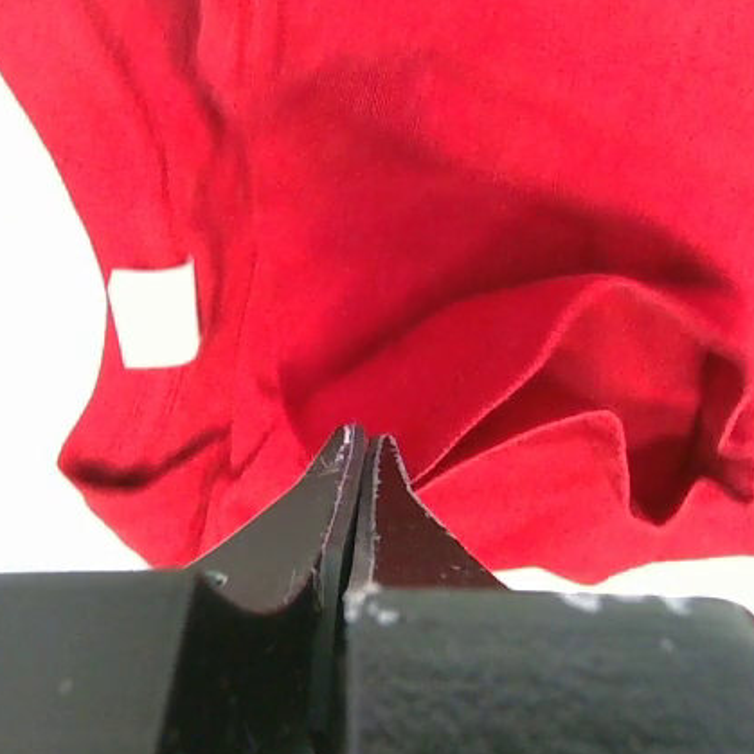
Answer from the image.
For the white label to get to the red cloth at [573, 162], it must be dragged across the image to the right.
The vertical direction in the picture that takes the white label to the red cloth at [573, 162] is up.
